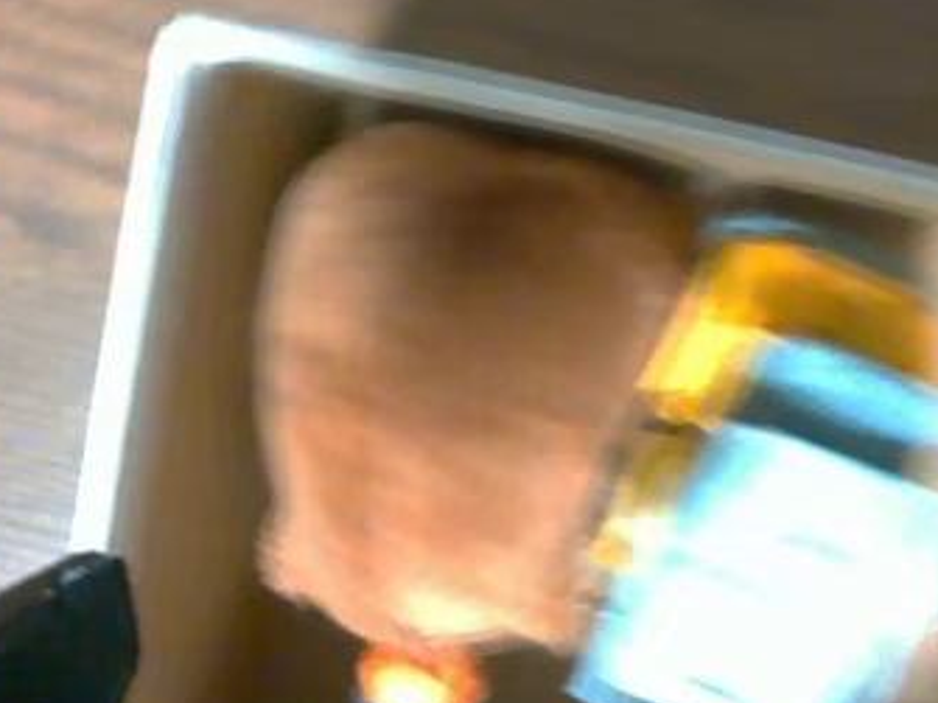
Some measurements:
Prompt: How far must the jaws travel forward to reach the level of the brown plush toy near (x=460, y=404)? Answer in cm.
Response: 6.5 cm

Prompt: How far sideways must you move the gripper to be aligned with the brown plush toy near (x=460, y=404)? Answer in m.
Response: left 0.013 m

